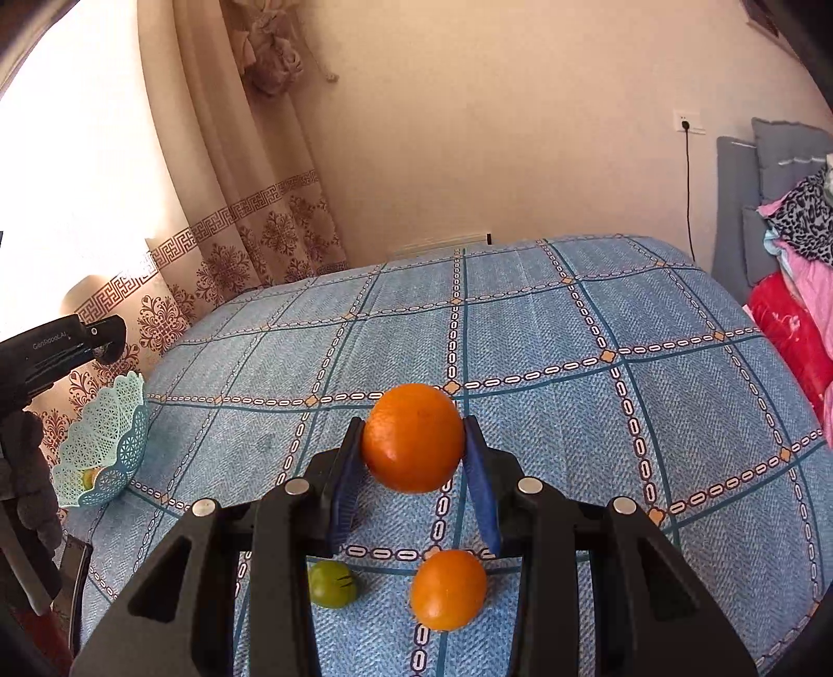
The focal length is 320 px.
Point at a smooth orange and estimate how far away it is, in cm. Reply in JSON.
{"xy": [412, 438], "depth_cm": 10.1}
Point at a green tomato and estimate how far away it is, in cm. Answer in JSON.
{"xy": [333, 588], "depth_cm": 12.6}
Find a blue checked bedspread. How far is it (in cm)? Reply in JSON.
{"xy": [603, 360], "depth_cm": 21.8}
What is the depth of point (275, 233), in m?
0.837
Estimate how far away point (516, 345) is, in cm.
26.8
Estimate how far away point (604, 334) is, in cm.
23.7
